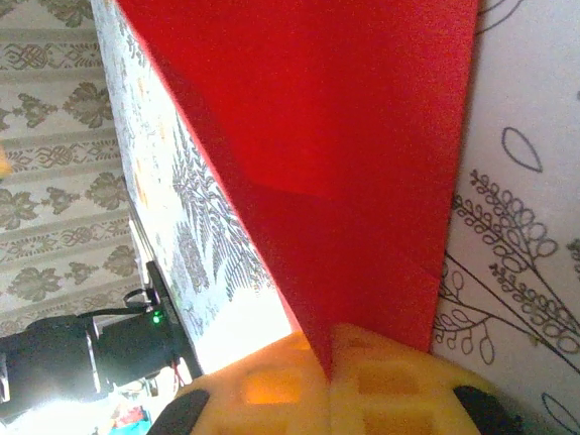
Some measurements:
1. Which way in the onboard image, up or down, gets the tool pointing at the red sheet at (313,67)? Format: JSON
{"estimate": "up"}
